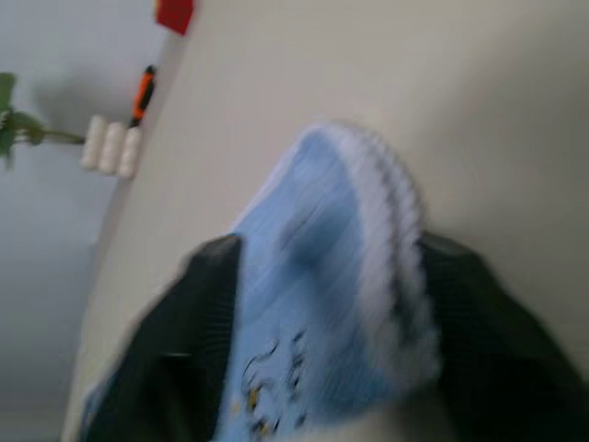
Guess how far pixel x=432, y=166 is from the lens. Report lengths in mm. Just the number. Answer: 90
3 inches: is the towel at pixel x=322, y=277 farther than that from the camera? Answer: yes
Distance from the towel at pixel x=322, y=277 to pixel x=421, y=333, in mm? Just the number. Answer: 35
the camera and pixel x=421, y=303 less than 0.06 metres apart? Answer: no
